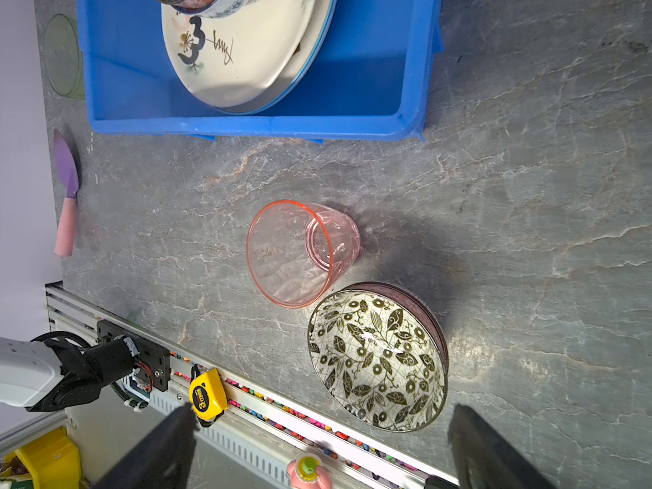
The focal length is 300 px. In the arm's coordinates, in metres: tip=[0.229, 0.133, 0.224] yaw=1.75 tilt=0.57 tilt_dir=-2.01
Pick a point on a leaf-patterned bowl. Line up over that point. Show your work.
Leaf-patterned bowl: pixel (377, 350)
Spot straight below the gripper: (407, 301)
Error right in the image ≈ -0.036 m
Error up in the image ≈ -0.066 m
Image right, in the arm's axes = (cos(yaw), sin(yaw)) = (cos(1.75), sin(1.75)) = (-0.178, 0.984)
Image up, in the arm's axes = (-sin(yaw), cos(yaw)) = (-0.984, -0.178)
Move = error right · image right + error up · image up = -0.036 · (-0.178, 0.984) + (-0.066) · (-0.984, -0.178) = (0.071, -0.024) m
New position = tip + move = (0.229, 0.133) + (0.071, -0.024) = (0.300, 0.109) m
Distance to move = √(0.071² + (-0.024)²) = 0.075 m
Lined up before moving (within 0.02 m)? 0.075 ≥ 0.02, so no
